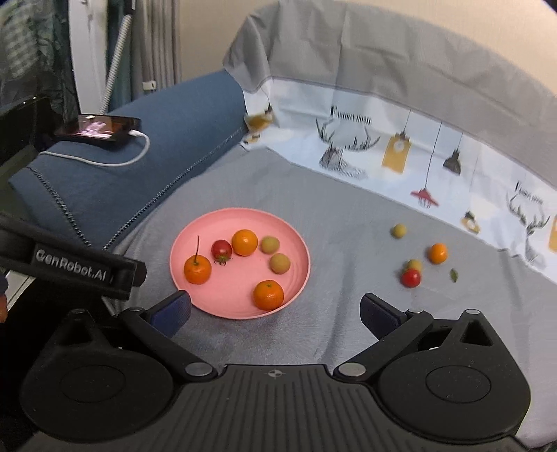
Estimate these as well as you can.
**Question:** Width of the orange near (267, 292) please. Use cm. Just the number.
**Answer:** 4

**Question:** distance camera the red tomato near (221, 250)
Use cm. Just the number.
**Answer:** 37

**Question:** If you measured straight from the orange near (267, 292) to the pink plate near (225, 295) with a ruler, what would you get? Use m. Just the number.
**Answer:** 0.06

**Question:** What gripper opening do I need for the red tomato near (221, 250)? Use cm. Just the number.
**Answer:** 3

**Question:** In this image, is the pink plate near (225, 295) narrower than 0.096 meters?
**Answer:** No.

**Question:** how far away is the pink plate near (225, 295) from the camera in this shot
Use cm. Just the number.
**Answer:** 34

